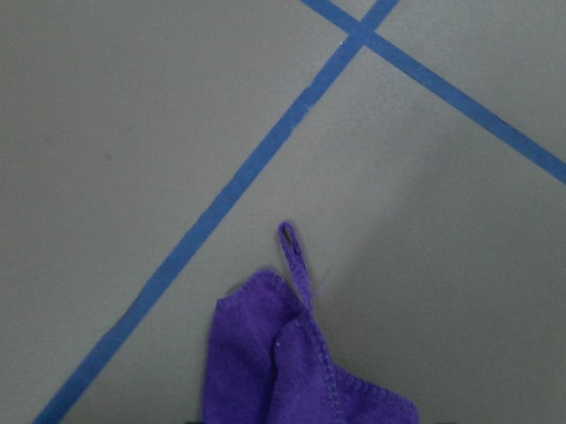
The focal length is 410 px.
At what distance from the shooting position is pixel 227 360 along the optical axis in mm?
191

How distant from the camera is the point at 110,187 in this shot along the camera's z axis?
0.208 meters

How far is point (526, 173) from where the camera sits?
0.217m

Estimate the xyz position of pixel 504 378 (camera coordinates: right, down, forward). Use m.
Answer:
(0.108, 0.082, 0.199)

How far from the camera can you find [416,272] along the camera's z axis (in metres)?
0.206

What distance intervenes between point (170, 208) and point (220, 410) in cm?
9.9

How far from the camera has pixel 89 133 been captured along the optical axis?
212 mm

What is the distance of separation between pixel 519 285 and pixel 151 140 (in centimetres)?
20.2

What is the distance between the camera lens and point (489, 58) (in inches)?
8.93

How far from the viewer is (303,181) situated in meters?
0.212

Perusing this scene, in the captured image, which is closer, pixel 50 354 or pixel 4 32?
pixel 50 354

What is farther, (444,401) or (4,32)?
(4,32)

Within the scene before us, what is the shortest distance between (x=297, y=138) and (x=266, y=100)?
27mm

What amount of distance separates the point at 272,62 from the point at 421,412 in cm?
19.3

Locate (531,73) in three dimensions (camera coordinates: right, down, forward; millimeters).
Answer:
(138, -76, 226)

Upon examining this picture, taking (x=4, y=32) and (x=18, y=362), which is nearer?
(x=18, y=362)

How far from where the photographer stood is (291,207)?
0.210 metres

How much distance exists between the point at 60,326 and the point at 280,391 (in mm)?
110

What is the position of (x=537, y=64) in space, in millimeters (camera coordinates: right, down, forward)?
(141, -81, 227)

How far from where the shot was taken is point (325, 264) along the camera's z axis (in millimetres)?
205

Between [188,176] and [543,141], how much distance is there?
0.624 feet
